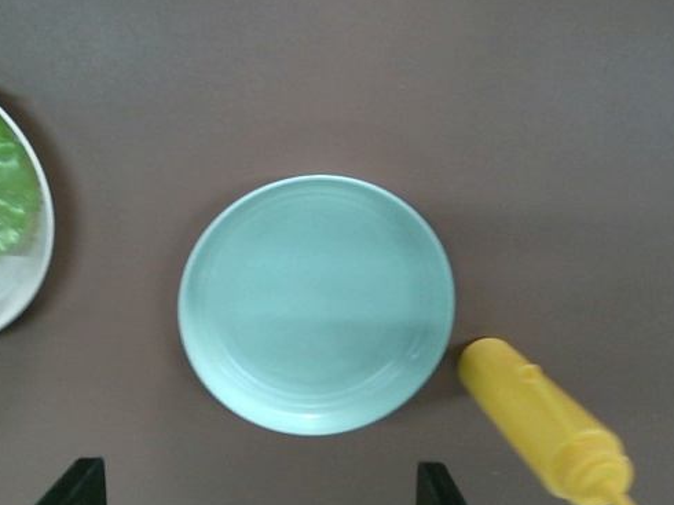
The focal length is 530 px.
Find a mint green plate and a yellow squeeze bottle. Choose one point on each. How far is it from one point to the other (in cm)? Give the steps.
Mint green plate: pixel (318, 285), depth ≈ 40.0 cm
Yellow squeeze bottle: pixel (575, 456), depth ≈ 29.2 cm
Difference in the image plane ≈ 16.8 cm
Depth difference = 40.0 - 29.2 = 10.8 cm
Distance = sqrt(difference in the image plane^2 + depth difference^2) = sqrt(16.8^2 + 10.8^2) = 20.0 cm
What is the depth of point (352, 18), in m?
0.35
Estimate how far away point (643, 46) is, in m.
0.37
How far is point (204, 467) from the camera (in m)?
0.44
